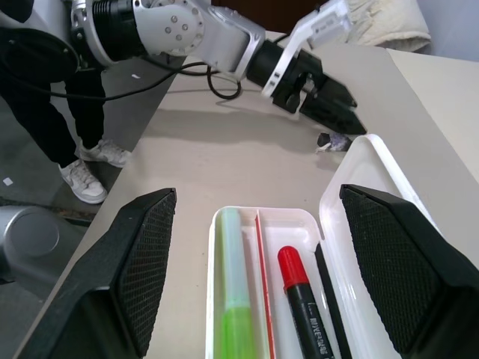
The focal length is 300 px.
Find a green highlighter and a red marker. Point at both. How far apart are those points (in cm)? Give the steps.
Green highlighter: at (236, 336), depth ≈ 17.5 cm
Red marker: at (315, 344), depth ≈ 18.2 cm
Offset in the image plane ≈ 5.0 cm
Depth offset = 18.2 - 17.5 = 0.7 cm
Total distance = sqrt(offset in the image plane^2 + depth offset^2) = sqrt(5.0^2 + 0.7^2) = 5.0 cm
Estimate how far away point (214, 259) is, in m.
0.224
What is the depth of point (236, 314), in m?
0.181
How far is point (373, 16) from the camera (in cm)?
106.7
